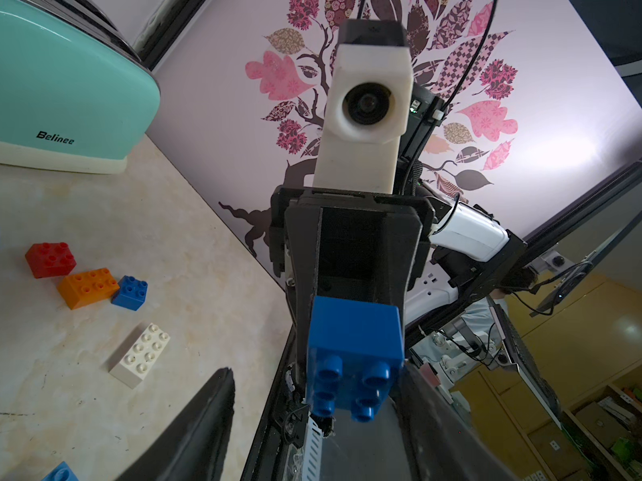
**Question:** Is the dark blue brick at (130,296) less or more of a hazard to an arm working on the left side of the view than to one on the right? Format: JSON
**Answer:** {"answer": "more"}

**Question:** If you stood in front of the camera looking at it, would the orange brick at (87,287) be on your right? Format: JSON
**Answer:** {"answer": "yes"}

